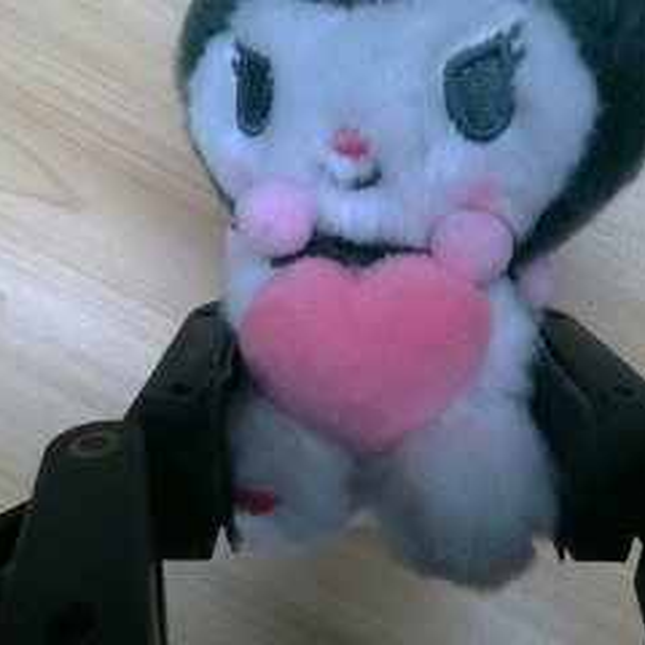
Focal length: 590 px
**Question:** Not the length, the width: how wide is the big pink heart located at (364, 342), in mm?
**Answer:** That'd be about 26 mm.

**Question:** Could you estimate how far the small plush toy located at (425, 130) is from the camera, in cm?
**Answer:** About 6.3 cm.

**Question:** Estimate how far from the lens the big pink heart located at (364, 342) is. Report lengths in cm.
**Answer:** 6.5 cm.

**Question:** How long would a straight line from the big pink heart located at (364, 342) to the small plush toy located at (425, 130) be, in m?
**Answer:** roughly 0.024 m

